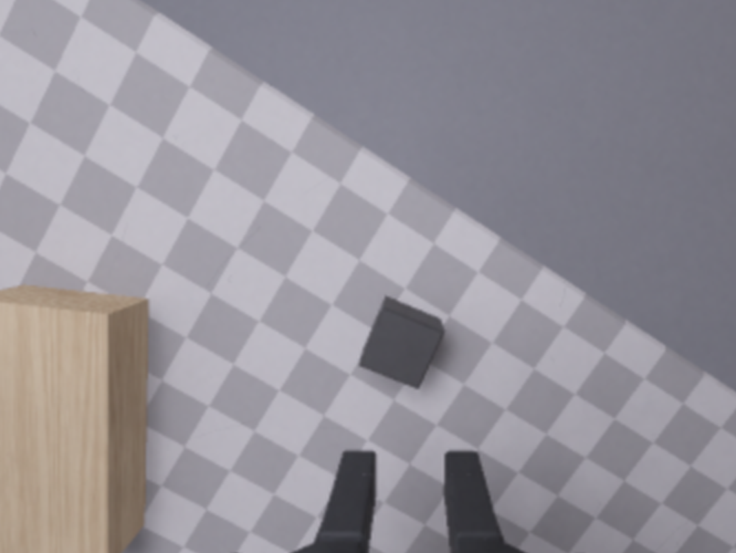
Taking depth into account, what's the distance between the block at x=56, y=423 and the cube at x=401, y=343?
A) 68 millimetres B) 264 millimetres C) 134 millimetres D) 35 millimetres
C) 134 millimetres
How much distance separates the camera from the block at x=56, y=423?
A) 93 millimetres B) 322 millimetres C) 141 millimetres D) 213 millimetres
D) 213 millimetres
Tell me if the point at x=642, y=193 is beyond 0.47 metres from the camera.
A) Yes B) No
A) Yes
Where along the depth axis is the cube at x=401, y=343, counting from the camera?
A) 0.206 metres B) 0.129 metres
A) 0.206 metres
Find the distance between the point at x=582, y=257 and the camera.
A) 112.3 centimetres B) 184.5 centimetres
A) 112.3 centimetres
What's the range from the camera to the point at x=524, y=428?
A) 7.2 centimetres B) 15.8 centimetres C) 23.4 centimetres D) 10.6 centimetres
C) 23.4 centimetres
